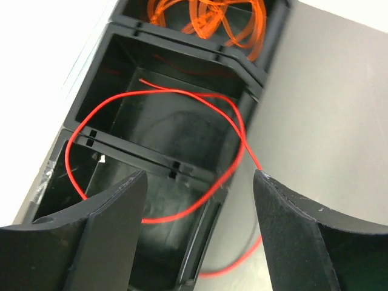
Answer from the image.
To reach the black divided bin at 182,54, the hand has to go left.
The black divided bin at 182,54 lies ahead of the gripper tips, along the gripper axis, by 14.4 cm.
